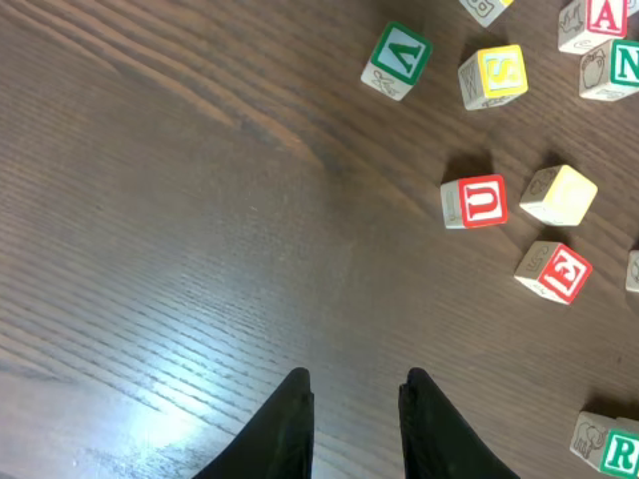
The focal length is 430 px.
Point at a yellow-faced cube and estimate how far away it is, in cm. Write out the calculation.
Position in the image: (561, 192)
Endpoints: (533, 180), (587, 212)
Size in the image = sqrt((587 - 533)^2 + (212 - 180)^2) = 63 px
Real size ≈ 4.0 cm
Distance from the camera = focal length * real size / size in the image = 430 * 4.0 / 63 = 27.3 cm
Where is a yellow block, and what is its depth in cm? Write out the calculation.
Position in the image: (502, 60)
Endpoints: (499, 48), (507, 95)
Size in the image = sqrt((507 - 499)^2 + (95 - 48)^2) = 48 px
Real size ≈ 2.9 cm
Distance from the camera = focal length * real size / size in the image = 430 * 2.9 / 48 = 26.0 cm
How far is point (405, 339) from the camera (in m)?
0.291
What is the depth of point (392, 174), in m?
0.287
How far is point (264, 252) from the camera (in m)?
0.275
